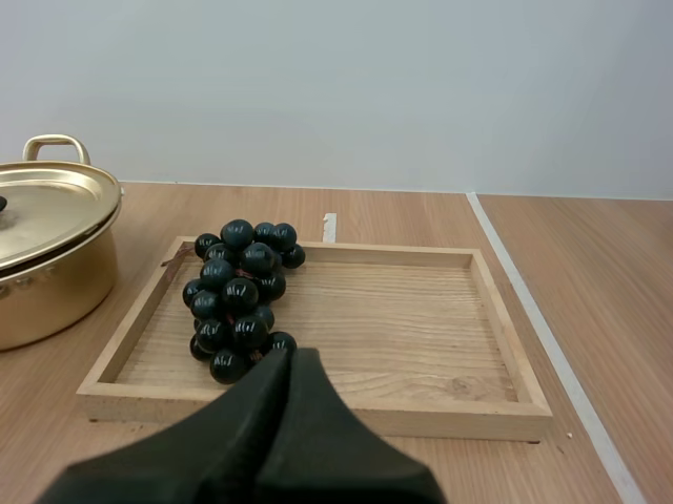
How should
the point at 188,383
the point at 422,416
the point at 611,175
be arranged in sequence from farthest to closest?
1. the point at 611,175
2. the point at 188,383
3. the point at 422,416

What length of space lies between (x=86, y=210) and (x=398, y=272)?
9.51 inches

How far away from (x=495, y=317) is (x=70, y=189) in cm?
34.2

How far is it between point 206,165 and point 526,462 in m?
0.420

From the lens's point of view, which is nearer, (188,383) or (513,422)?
(513,422)

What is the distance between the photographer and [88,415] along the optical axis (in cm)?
23.1

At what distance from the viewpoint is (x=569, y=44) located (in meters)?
0.391

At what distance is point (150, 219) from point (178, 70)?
0.155 meters

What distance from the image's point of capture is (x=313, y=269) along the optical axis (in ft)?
1.125

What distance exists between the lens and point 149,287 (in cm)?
29.5

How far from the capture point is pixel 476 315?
0.997 ft

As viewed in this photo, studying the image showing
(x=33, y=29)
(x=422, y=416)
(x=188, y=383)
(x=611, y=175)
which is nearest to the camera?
(x=422, y=416)

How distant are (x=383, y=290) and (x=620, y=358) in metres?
0.175

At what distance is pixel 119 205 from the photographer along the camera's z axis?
296 millimetres

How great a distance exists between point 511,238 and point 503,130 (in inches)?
4.92

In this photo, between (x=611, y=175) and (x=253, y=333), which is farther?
(x=611, y=175)

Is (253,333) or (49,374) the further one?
(49,374)

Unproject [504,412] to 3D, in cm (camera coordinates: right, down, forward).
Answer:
(9.0, 8.5, 22.1)

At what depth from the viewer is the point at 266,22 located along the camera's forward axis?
15.13 inches

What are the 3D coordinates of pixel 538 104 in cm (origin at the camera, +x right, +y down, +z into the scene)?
(21.0, -16.0, 42.5)

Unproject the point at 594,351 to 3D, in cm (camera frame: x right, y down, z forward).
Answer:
(18.3, 6.8, 28.9)

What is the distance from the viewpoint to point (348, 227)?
0.416 meters

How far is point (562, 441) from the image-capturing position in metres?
0.232
